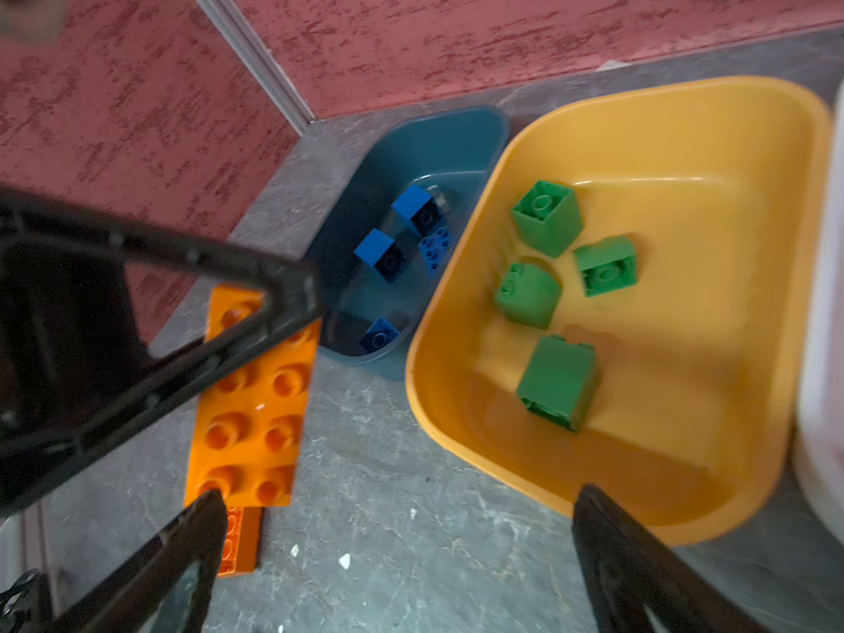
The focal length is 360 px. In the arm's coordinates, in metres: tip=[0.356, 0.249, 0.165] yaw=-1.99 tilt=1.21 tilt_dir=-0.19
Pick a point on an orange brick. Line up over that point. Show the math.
Orange brick: pixel (251, 422)
Going straight down, the gripper lands at: (531, 562)
Error right in the image: about -0.034 m
Error up in the image: about 0.021 m
Image right, in the arm's axes = (cos(yaw), sin(yaw)) = (cos(-1.99), sin(-1.99)) = (-0.407, -0.913)
Image up, in the arm's axes = (-sin(yaw), cos(yaw)) = (0.913, -0.407)
Move = error right * image right + error up * image up = -0.034 * (-0.407, -0.913) + 0.021 * (0.913, -0.407) = (0.033, 0.022) m
New position = tip + move = (0.356, 0.249) + (0.033, 0.022) = (0.389, 0.271) m
Distance to move = sqrt(0.033^2 + 0.022^2) = 0.040 m
Lined up before the move (within 0.02 m)? 0.040 >= 0.02, so no
